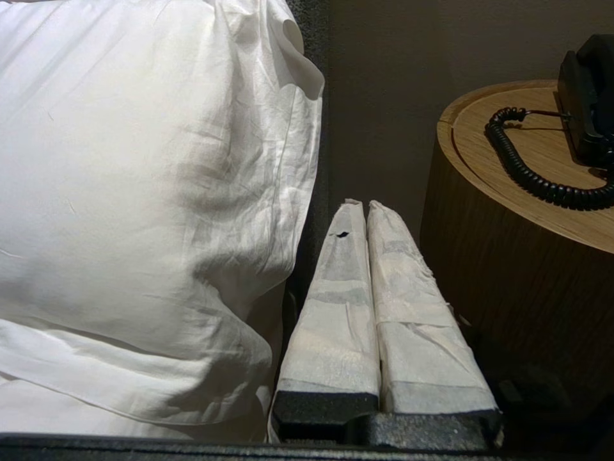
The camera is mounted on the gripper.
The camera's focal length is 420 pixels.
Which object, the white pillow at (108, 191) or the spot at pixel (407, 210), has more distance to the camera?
The spot at pixel (407, 210).

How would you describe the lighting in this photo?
The lighting is dim and uneven, with the left side brighter and the right side in shadow.

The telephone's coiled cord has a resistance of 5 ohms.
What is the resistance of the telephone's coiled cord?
5 ohms

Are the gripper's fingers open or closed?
The gripper looks closed or nearly closed, with its two fingers side by side and only a thin gap between them.

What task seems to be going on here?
The task isn't clear, but the gripper is beside a bed and may be about to handle the bedding.

